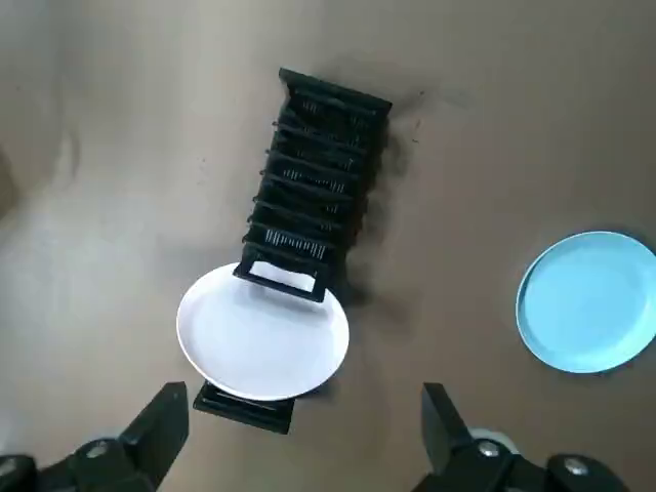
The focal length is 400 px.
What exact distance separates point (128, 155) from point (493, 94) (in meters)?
0.448

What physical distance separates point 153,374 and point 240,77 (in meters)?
0.411

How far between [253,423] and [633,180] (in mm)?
545

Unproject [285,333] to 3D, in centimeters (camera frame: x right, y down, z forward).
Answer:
(-5.0, 9.7, 44.8)

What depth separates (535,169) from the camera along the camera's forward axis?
0.477 metres

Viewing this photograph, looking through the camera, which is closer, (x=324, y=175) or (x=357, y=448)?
(x=324, y=175)

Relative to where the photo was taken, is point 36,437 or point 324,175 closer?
point 324,175

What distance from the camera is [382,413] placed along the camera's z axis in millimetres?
548

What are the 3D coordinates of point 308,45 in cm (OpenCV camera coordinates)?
(-2.5, -23.6, 46.0)

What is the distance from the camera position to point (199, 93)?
0.474 metres

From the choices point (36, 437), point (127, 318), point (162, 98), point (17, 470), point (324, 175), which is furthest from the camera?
point (36, 437)

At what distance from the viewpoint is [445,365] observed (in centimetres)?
53.1

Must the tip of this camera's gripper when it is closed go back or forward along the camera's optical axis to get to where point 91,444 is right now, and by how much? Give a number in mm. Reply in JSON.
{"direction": "back", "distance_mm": 57}

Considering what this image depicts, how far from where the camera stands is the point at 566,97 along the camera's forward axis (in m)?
0.460

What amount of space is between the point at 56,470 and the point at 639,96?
603mm

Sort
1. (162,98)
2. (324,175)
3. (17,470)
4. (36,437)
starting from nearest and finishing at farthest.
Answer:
(17,470)
(324,175)
(162,98)
(36,437)

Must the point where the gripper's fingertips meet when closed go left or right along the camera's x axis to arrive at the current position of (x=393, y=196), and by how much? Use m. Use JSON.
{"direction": "right", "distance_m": 0.087}

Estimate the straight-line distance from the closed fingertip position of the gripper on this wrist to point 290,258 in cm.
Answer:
30.5

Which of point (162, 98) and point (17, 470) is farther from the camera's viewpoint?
point (162, 98)

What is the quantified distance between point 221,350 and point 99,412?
30.0 cm

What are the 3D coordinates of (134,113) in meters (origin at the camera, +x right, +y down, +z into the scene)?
(-0.237, -0.164, 0.481)

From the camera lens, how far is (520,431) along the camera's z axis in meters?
0.546

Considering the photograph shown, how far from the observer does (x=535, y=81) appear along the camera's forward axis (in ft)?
1.503

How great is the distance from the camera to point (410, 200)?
1.608 ft

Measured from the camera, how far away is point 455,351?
52.6 centimetres

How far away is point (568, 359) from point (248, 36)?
0.569m

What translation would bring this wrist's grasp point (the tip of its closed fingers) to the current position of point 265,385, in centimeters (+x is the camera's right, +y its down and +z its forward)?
(-5.2, 7.8, 22.5)
